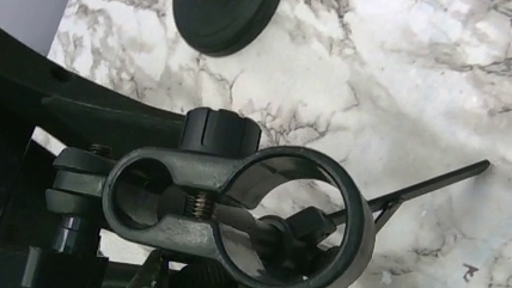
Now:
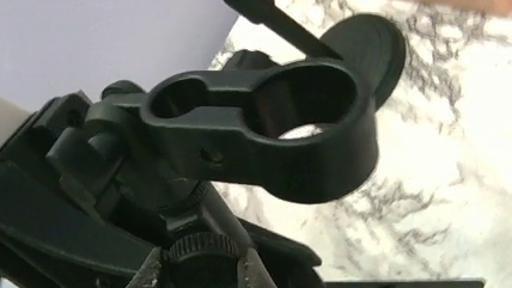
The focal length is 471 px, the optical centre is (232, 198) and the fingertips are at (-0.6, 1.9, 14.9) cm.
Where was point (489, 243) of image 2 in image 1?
[389, 169]
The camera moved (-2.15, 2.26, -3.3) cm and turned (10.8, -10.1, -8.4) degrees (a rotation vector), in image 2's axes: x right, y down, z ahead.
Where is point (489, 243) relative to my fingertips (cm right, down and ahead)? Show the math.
Match in image 1: (389, 169)
Lens distortion: small
Without the rotation = (389, 169) rotated by (-10.8, 10.1, 8.4) degrees = (487, 291)
Parallax in y = 291 - 243 = 48 px
Pixels from centre = 291 - 198 = 93 px
Depth = (focal length × move down - pixels from centre × move ahead) / parallax = (471 × 2.26 - 93 × (-3.3)) / 48 = (1064.46 - (-306.9)) / 48 = 1371.36 / 48 = 28.6 cm
Right of the camera ≈ 15.9 cm
Down from the camera ≈ 2.8 cm
From the fingertips = (right, down, depth) - fingertips = (15.9, 2.8, 28.6) - (-0.6, 1.9, 14.9) = (16.5, 0.9, 13.7) cm
Between the fingers? no
